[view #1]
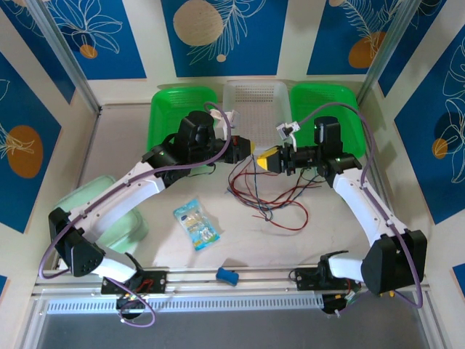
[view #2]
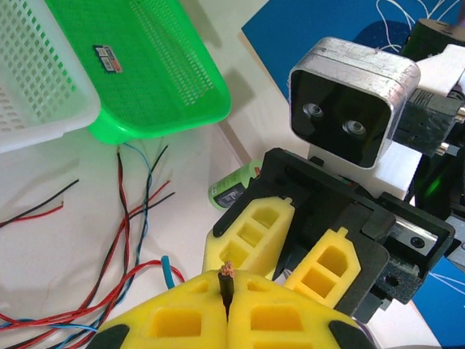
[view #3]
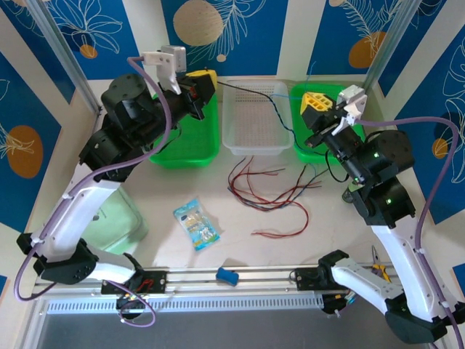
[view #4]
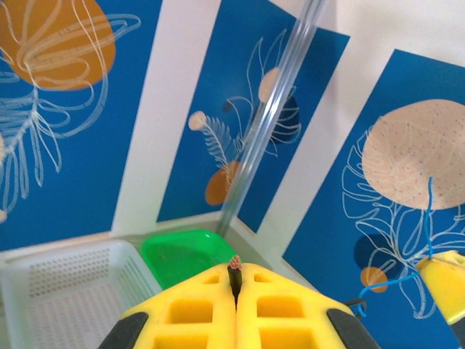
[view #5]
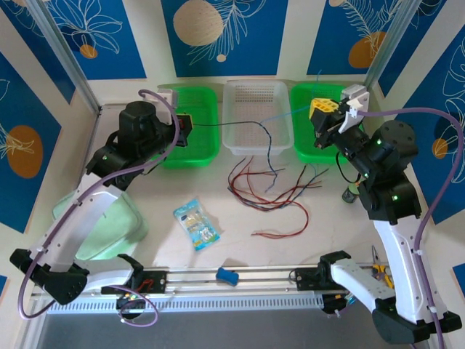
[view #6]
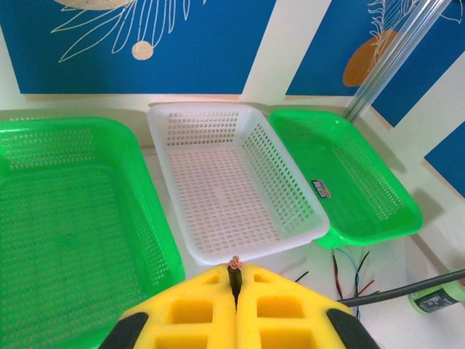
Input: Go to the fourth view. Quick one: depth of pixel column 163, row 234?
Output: Approximately 80.3 centimeters
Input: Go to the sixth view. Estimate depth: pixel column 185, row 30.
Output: Approximately 48.8 centimeters
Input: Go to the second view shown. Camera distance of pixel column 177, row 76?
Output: Approximately 59.5 centimeters
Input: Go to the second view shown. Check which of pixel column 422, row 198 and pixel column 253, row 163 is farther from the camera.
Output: Pixel column 253, row 163
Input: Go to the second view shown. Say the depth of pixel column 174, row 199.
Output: Approximately 51.0 centimeters
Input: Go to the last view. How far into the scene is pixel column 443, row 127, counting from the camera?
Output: Approximately 66.9 centimeters
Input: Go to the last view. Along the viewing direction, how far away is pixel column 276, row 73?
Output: Approximately 64.5 centimeters
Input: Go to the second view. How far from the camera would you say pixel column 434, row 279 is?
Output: Approximately 61.3 centimeters
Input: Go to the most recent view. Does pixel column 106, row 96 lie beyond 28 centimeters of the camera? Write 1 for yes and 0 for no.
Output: 1
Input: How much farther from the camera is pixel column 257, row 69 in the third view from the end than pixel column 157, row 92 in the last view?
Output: 18.2 centimeters
